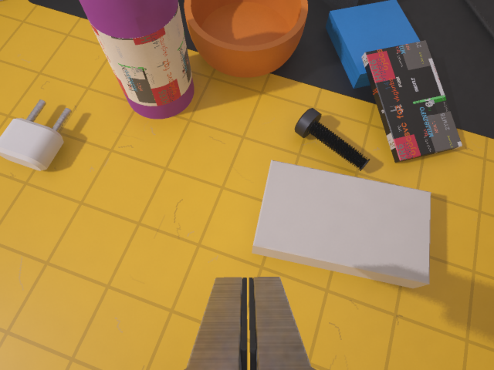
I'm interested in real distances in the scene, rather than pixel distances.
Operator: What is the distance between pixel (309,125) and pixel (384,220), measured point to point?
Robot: approximately 7.3cm
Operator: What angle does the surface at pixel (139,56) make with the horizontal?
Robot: approximately 90°
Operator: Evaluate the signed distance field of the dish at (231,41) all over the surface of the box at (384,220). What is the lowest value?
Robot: approximately 7.1cm
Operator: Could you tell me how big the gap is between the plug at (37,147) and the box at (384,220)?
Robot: approximately 13.1cm
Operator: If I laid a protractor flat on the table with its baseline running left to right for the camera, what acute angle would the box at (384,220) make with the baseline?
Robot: approximately 12°
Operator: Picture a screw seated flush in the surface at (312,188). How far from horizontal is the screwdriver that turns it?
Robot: approximately 90°
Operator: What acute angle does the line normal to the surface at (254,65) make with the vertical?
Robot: approximately 84°
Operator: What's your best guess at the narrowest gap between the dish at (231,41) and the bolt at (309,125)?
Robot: approximately 4.2cm
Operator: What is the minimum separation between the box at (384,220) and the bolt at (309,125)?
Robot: approximately 1.0cm
